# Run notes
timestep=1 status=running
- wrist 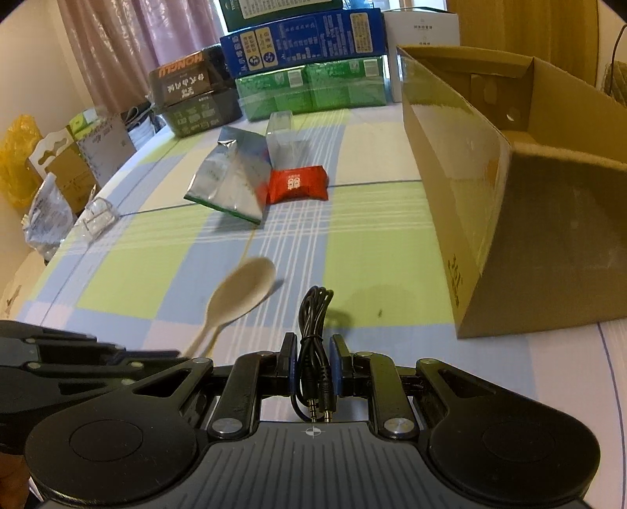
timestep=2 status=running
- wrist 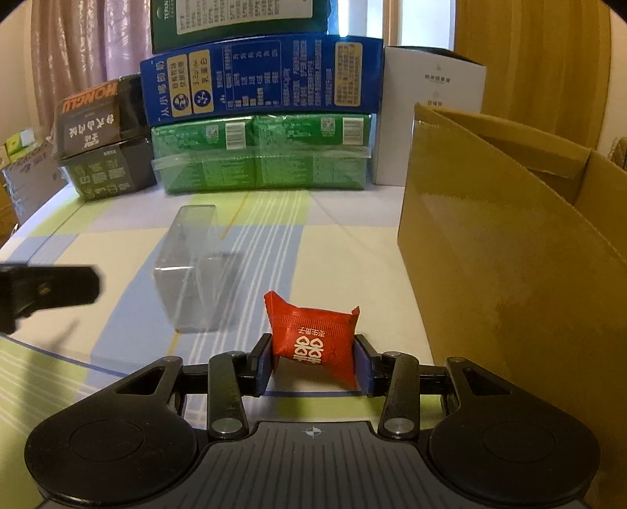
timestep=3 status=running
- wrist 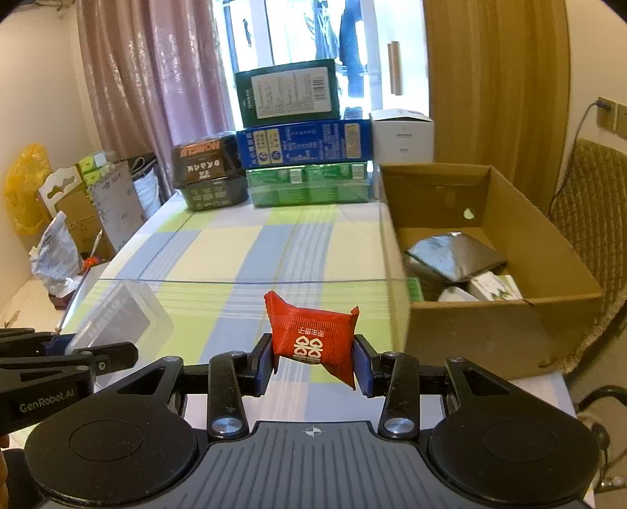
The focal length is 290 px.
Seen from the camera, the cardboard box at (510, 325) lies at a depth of 20.0cm.
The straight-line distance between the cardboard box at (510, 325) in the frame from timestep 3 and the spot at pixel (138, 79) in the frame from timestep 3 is 191.1cm.
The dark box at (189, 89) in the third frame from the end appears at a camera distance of 43.7cm.
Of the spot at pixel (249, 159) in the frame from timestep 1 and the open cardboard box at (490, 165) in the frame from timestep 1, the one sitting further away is the spot at pixel (249, 159) in the frame from timestep 1.
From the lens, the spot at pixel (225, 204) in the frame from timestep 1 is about 26.7cm away.
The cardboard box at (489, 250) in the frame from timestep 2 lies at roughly 10.1cm from the camera.
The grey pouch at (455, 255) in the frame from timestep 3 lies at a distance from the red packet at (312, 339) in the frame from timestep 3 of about 28.0cm.
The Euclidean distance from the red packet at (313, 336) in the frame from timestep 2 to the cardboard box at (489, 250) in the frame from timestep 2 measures 8.2cm.
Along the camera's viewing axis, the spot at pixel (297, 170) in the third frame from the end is 29.4cm out.
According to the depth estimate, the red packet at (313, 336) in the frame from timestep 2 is 12.5cm from the camera.
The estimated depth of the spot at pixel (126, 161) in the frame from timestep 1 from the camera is 110.6cm.
